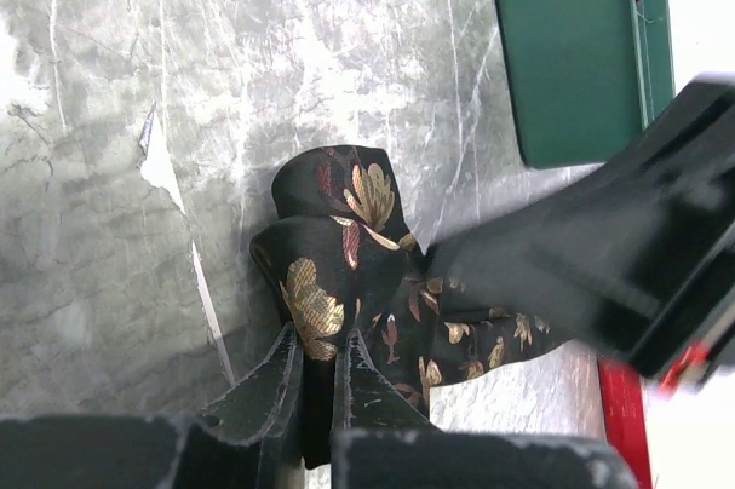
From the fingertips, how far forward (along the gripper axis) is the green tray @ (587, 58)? 23 centimeters.
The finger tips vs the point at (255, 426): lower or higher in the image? Higher.
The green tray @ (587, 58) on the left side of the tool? No.
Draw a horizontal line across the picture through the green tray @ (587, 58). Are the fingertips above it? No.
